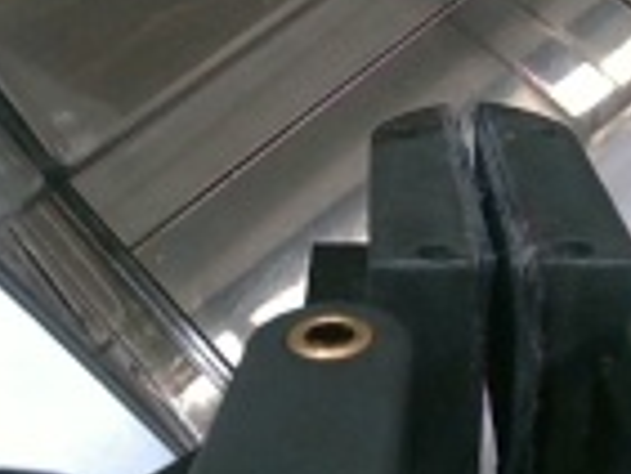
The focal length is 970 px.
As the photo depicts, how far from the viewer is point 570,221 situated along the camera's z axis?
89 millimetres

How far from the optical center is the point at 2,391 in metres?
0.159

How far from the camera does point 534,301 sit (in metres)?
0.083

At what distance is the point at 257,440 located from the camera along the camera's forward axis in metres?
0.068

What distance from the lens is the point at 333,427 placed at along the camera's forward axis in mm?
69
